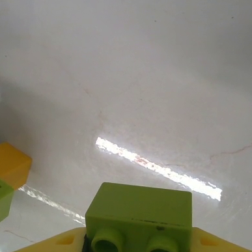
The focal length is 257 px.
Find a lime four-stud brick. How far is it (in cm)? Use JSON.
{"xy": [140, 211], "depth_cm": 7.7}
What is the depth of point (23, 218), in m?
0.267
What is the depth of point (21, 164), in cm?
22.1
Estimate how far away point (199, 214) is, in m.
0.192
